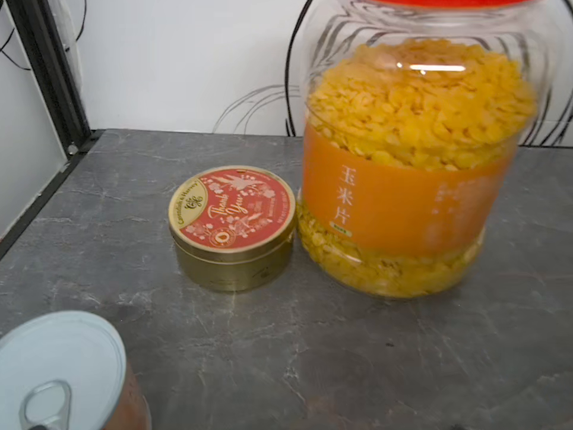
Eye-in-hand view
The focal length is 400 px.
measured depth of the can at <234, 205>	30.3 centimeters.
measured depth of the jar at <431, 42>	18.9 centimeters.
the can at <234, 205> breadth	9.0 centimeters.
